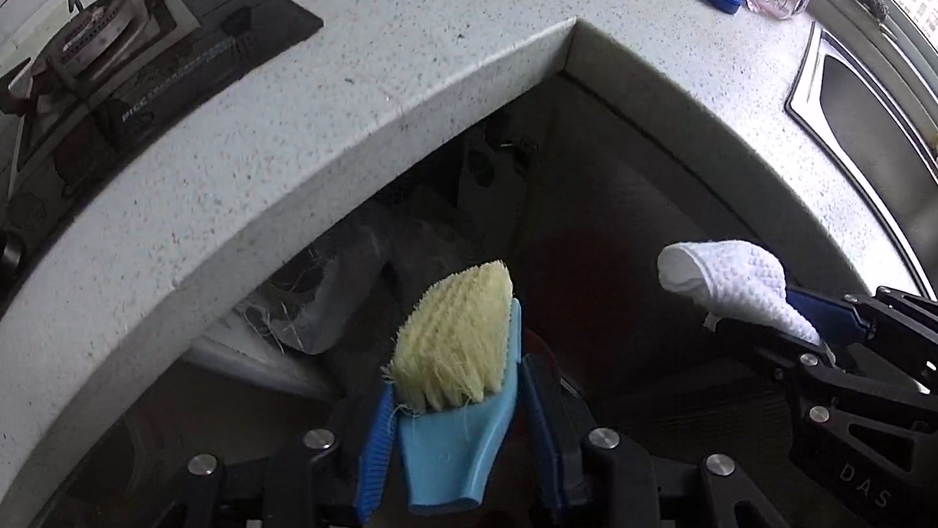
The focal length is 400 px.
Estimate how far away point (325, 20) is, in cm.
20.8
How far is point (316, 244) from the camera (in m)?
0.41
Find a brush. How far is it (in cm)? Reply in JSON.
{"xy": [457, 349], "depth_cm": 9.9}
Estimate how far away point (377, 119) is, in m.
0.17
